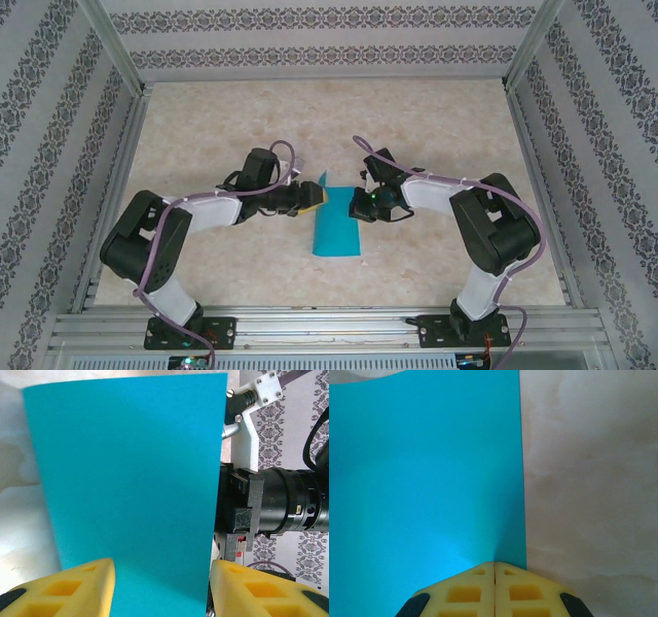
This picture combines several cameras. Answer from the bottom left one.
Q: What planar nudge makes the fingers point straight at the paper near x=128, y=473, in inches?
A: 0.6 inches left and 1.6 inches up.
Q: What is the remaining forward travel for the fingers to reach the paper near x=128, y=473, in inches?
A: ~0.6 inches.
